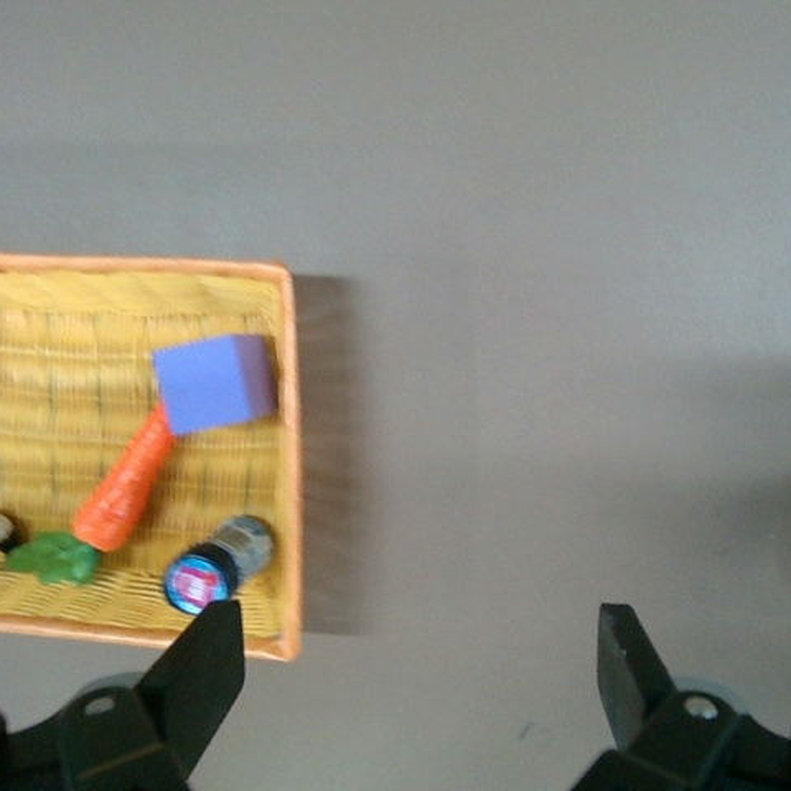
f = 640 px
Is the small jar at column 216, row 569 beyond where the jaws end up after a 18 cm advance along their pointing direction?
Yes

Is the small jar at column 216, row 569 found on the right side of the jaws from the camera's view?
No

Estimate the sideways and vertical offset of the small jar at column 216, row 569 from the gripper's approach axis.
Left 15.4 cm / down 7.3 cm

